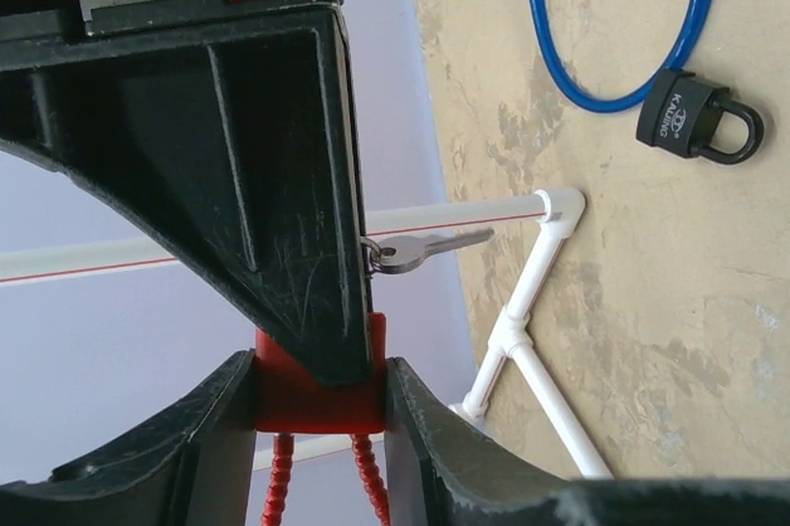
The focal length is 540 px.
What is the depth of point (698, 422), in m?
0.438
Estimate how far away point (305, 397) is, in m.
0.132
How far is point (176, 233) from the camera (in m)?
0.124
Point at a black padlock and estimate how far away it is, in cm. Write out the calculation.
Pixel: (688, 102)
Opposite edges: (645, 100), (761, 140)
Span in the image = √((761 - 645)² + (140 - 100)²) = 123 px
Real span ≈ 8.6 cm
Distance = focal length × real span / span in the image = 540 × 8.6 / 123 = 37.8 cm
